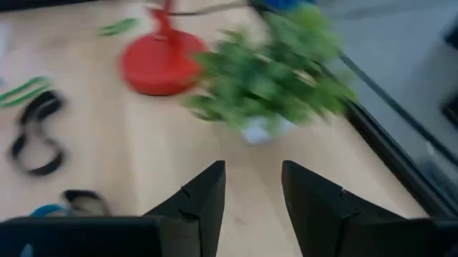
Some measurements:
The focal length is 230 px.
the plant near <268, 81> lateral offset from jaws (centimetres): 1.9 to the right
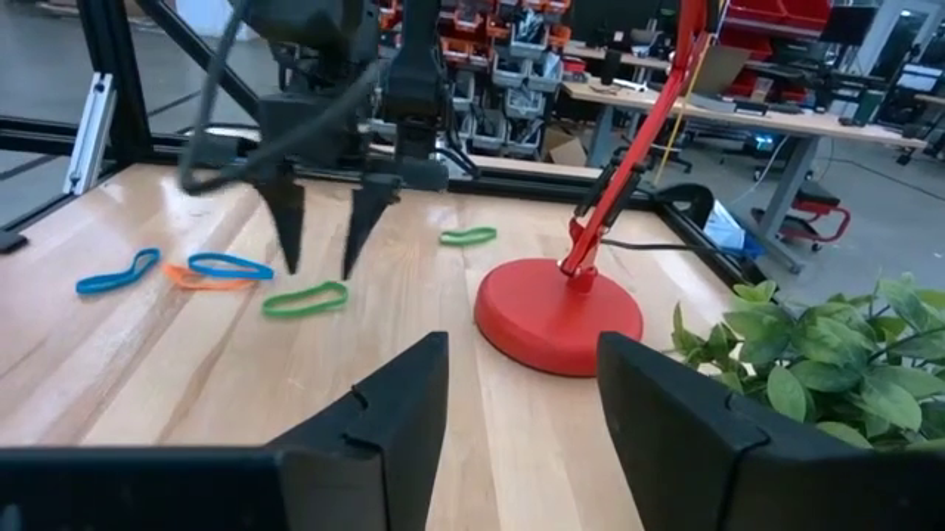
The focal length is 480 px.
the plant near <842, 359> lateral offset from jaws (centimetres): 14.4 to the right
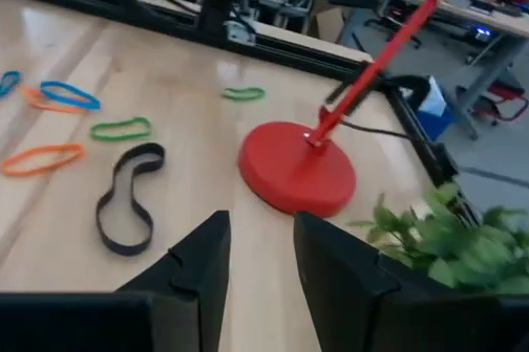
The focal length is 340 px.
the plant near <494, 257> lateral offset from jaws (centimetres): 15.1 to the right
